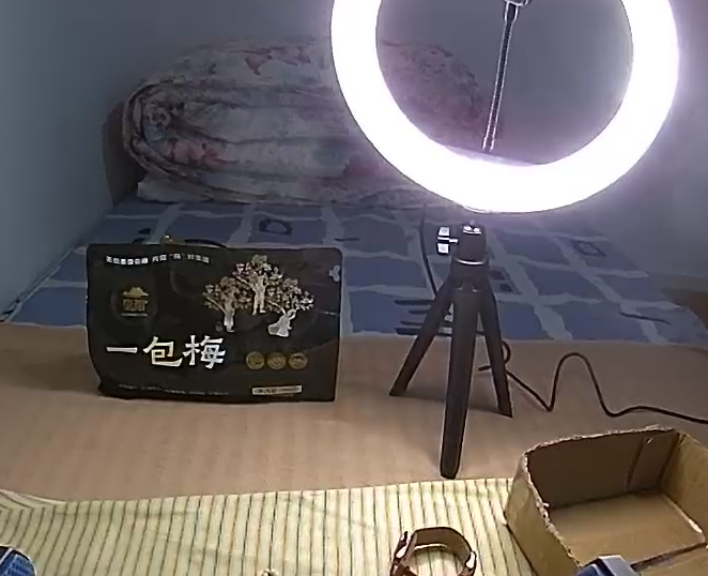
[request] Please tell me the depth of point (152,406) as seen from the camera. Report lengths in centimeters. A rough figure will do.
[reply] roughly 58 cm
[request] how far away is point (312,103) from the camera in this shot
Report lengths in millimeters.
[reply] roughly 1208 mm
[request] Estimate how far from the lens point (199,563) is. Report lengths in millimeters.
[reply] roughly 402 mm
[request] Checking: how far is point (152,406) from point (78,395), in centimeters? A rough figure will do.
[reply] roughly 7 cm
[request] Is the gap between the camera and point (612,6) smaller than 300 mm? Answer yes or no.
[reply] no
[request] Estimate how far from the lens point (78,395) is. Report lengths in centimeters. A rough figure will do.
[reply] roughly 58 cm
